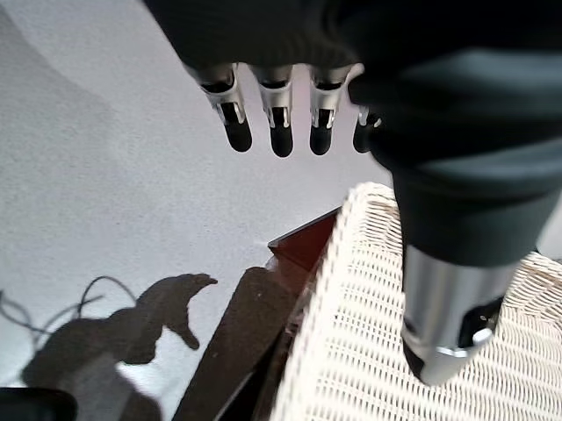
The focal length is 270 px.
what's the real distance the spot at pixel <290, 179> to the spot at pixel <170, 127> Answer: I get 0.320 meters.
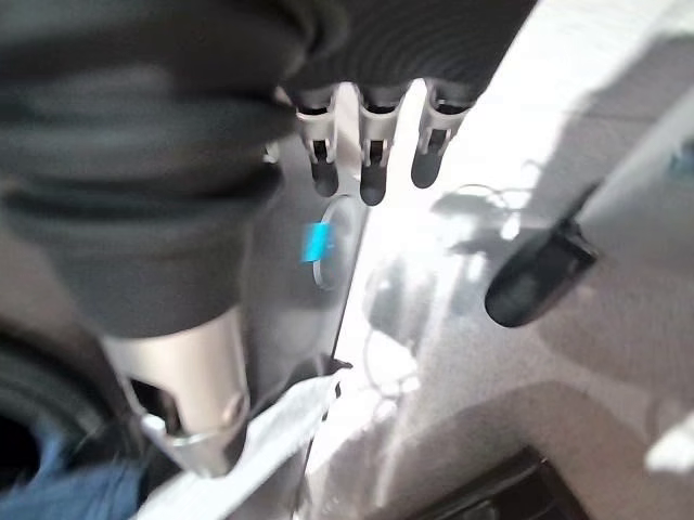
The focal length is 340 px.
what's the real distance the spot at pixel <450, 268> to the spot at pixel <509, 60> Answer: I get 0.279 meters.
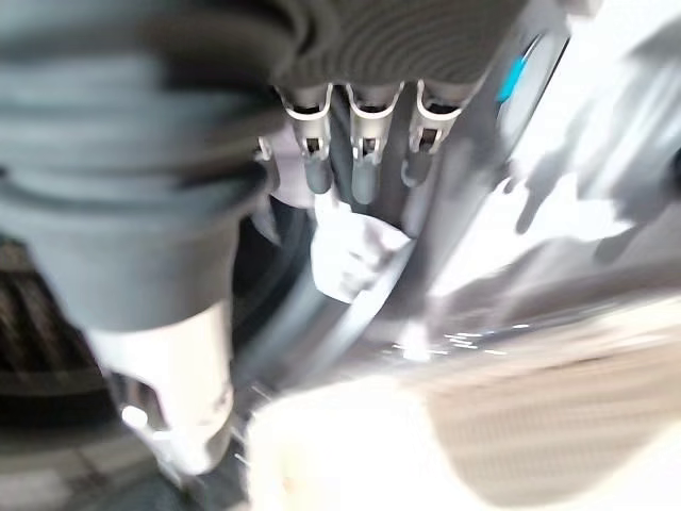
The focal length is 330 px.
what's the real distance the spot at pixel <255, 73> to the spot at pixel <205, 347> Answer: I get 0.067 meters.
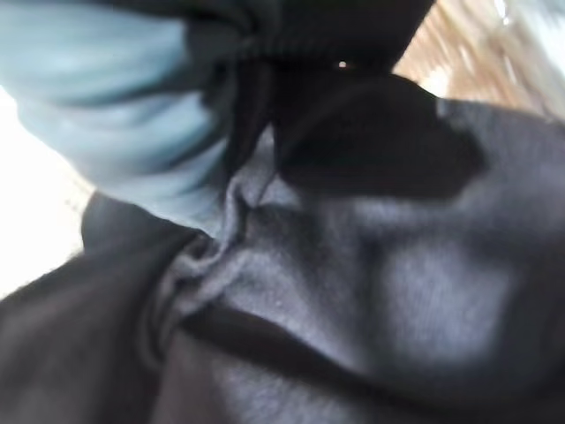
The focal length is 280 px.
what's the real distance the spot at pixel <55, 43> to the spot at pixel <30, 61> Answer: I get 0.008 meters.
